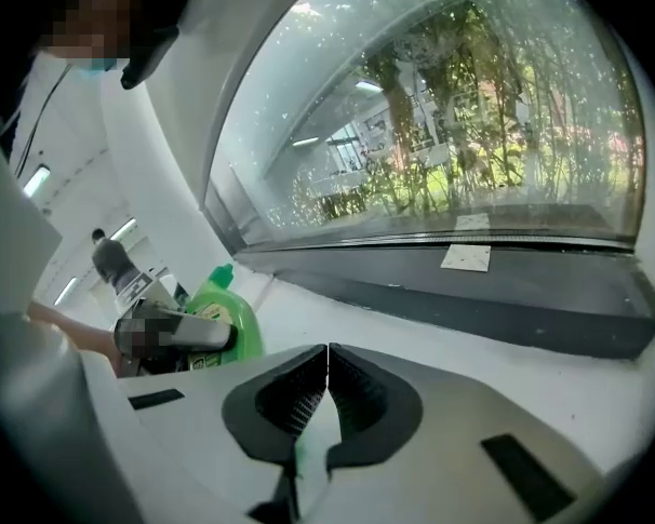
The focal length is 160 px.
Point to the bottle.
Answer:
[228,313]

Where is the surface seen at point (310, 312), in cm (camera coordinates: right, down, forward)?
(-2.7, 8.1, 25.3)

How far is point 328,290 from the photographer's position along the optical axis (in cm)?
25.1

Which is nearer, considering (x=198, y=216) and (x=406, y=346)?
(x=406, y=346)

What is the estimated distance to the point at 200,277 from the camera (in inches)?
19.78

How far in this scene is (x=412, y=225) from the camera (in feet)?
0.719

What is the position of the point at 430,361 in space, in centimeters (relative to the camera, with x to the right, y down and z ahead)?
(8.8, 8.4, 11.3)

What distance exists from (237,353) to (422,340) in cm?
17.1

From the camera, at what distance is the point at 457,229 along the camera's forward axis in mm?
165

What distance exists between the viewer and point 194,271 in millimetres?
489

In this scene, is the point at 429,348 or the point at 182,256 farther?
the point at 182,256

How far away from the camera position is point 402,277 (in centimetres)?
15.3

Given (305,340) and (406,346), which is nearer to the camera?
(406,346)

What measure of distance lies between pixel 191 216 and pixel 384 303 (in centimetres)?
65.5

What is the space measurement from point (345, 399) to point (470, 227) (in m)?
0.216

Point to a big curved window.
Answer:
[466,135]

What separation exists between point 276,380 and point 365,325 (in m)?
0.140

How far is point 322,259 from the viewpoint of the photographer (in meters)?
0.288

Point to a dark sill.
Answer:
[498,304]

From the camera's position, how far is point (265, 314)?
0.319 meters
